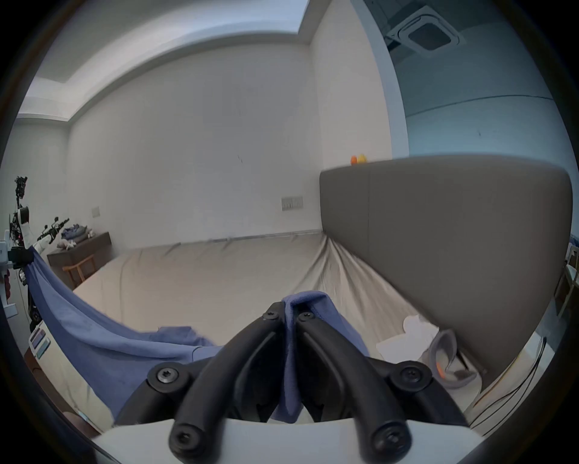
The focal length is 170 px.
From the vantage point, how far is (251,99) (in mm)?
1125

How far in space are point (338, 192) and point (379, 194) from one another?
0.418 meters

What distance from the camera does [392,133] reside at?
0.561m

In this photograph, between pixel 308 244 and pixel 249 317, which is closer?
pixel 249 317

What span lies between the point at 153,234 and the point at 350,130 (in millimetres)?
1794

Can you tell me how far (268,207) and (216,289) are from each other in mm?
844

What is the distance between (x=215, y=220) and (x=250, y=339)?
4.682 feet

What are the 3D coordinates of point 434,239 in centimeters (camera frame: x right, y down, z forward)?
(42.2, 2.1, 38.2)

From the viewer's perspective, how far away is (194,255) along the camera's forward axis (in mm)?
1095

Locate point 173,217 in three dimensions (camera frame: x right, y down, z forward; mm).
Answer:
(-1011, -133, 1277)

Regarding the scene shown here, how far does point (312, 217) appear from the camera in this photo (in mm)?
1476

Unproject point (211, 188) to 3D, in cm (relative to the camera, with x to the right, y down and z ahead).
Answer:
(-63.9, -36.0, 127.7)

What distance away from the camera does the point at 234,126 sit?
117.3 cm

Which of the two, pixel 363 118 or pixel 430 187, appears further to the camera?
pixel 363 118

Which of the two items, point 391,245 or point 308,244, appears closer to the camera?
point 391,245

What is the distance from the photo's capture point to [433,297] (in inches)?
14.89

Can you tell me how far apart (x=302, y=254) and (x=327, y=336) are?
3.174 feet

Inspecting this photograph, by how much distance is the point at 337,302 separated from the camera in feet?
1.906

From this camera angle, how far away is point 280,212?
1.425m

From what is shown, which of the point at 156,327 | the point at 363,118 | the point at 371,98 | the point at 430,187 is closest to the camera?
the point at 430,187

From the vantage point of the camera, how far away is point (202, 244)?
131.5 centimetres

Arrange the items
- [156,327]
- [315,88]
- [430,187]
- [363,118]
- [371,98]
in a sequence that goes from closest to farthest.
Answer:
[430,187] → [156,327] → [371,98] → [363,118] → [315,88]

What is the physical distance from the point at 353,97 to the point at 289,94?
0.692 metres
